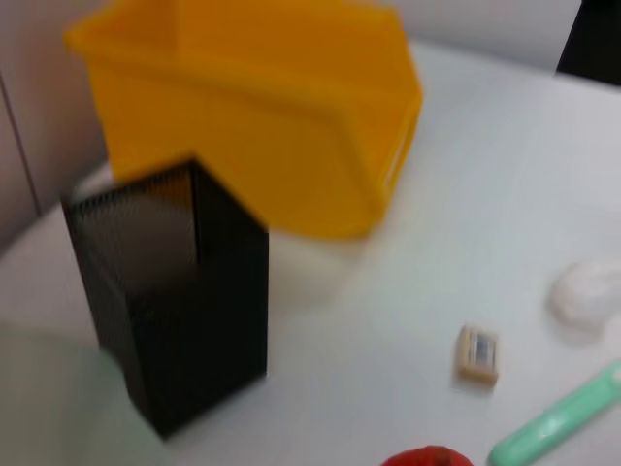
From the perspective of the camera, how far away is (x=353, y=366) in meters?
0.327

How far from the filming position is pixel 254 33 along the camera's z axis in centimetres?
47.1

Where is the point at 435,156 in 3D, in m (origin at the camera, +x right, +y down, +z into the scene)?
(0.104, -0.063, 0.470)

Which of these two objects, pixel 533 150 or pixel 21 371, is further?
pixel 533 150

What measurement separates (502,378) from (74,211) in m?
0.238

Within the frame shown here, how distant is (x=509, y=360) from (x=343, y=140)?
157 millimetres

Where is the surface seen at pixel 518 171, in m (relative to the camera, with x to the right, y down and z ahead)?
(0.167, -0.050, 0.463)

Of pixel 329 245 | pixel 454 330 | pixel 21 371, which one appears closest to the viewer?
pixel 21 371

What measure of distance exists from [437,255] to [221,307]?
0.172 metres

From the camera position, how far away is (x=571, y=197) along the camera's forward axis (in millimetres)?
443

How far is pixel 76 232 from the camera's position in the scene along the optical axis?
265 mm

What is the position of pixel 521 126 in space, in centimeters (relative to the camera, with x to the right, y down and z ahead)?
(18.6, -9.3, 50.8)

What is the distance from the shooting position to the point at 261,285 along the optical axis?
29.0 centimetres

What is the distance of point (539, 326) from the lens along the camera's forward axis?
1.163ft

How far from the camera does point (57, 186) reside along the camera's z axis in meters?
0.480

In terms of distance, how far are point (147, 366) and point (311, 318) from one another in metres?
0.115

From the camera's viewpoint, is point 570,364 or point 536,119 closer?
point 570,364

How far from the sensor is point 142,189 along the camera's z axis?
28.1 centimetres

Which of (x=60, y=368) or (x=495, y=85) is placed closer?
(x=60, y=368)

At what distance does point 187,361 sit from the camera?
0.277m

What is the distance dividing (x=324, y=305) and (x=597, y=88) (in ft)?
1.240

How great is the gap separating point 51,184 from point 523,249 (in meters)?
0.358

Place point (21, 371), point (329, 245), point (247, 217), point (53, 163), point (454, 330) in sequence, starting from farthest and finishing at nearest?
point (53, 163), point (329, 245), point (454, 330), point (21, 371), point (247, 217)
